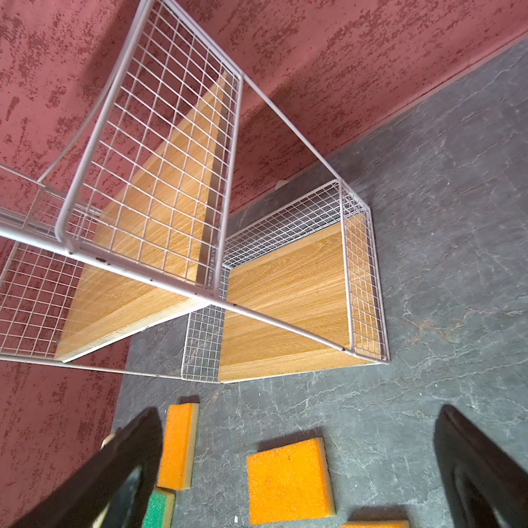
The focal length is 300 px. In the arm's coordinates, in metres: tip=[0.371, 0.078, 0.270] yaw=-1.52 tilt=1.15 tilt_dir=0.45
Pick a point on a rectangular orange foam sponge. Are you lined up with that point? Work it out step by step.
Rectangular orange foam sponge: at (288, 471)
Going straight down, the gripper lands at: (481, 434)
Offset right in the picture ≈ -0.210 m
Offset up in the picture ≈ -0.031 m
Picture right, in the arm's axes = (cos(yaw), sin(yaw)) = (cos(-1.52), sin(-1.52)) = (0.051, -0.999)
Picture up, in the arm's axes = (-sin(yaw), cos(yaw)) = (0.999, 0.051)
Move = offset right · picture right + offset up · picture up = -0.210 · (0.051, -0.999) + (-0.031) · (0.999, 0.051) = (-0.042, 0.208) m
Goal = tip + move = (0.371, 0.078) + (-0.042, 0.208) = (0.329, 0.286) m
Distance to move = √((-0.042)² + 0.208²) = 0.212 m
Lined up (within 0.02 m)? 0.212 ≥ 0.02, so no
